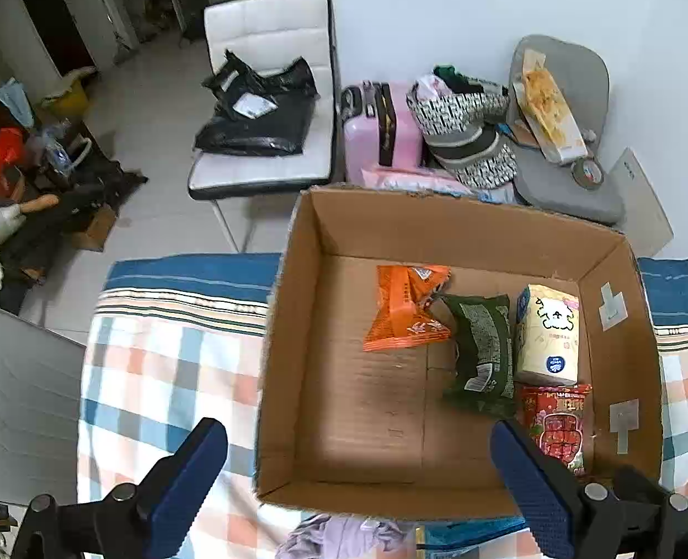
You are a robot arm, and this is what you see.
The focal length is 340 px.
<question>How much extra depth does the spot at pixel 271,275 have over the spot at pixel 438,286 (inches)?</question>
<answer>about 2.3 inches</answer>
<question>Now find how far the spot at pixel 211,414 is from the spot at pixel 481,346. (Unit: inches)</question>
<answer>about 10.8 inches</answer>
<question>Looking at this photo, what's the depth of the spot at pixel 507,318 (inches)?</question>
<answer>about 12.2 inches</answer>
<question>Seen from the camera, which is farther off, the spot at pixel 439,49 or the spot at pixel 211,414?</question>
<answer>the spot at pixel 439,49</answer>
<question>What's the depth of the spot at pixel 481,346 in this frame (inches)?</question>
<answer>about 11.4 inches</answer>
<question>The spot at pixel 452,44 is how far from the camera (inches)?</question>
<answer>about 33.3 inches</answer>
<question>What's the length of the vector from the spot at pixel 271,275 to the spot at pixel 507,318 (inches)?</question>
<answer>about 10.2 inches</answer>
